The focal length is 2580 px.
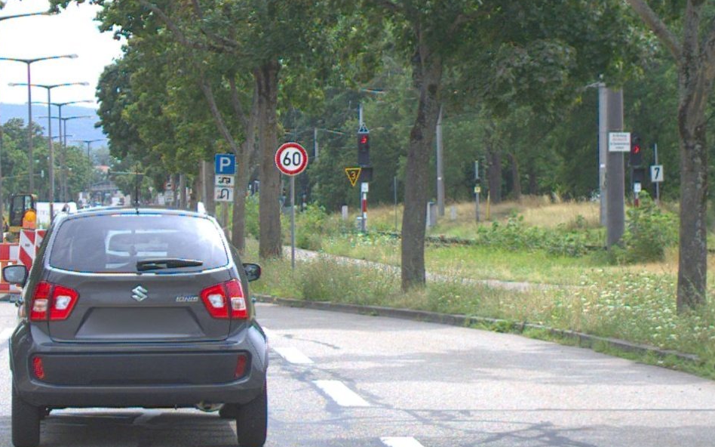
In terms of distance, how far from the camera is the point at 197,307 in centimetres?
1557

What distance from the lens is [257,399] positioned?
1565 centimetres

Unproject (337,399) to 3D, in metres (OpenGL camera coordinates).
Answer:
(-0.16, -1.44, -21.31)

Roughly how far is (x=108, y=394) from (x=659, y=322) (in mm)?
15119

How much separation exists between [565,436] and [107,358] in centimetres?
397

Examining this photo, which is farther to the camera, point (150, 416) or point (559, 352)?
point (559, 352)

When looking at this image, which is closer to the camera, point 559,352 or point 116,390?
point 116,390

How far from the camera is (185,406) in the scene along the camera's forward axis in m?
15.6

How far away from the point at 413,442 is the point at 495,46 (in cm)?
2318

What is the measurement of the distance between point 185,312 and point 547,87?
23.5 m

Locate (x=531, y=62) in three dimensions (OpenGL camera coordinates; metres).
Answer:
(2.57, 2.36, -38.42)

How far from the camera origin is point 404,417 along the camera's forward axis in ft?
63.7

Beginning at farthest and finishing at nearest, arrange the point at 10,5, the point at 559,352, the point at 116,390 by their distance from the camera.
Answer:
the point at 10,5 > the point at 559,352 > the point at 116,390

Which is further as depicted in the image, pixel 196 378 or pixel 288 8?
pixel 288 8

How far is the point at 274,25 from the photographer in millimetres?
52097

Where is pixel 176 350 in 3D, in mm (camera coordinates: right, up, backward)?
(-1090, -764, -15564)

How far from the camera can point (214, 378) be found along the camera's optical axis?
613 inches

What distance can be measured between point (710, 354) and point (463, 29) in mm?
15915

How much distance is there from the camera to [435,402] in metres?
21.1

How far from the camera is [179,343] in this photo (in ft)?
51.1

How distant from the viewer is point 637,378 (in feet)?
79.7

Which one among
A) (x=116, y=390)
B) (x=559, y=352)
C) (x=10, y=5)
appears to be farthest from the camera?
(x=10, y=5)

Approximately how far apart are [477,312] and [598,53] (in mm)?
4645
